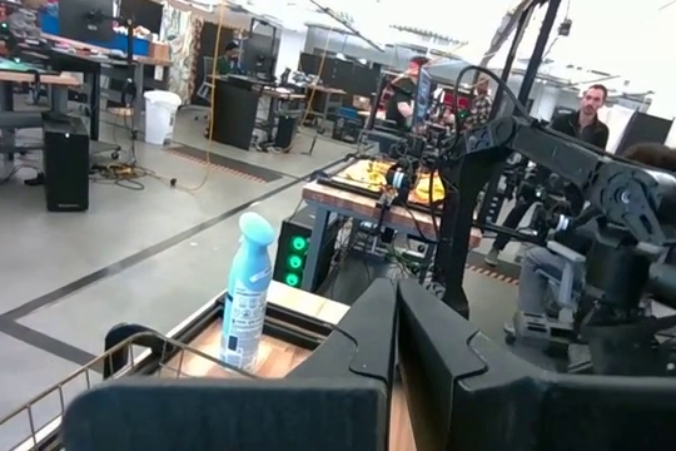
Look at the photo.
is the spray bottle over 0.03 m wide
(yes/no)
=> Yes.
How long is the spray bottle from one end to the other? Use m.
=> 0.233
Depth reading at the spray bottle? Use m.
=> 0.567
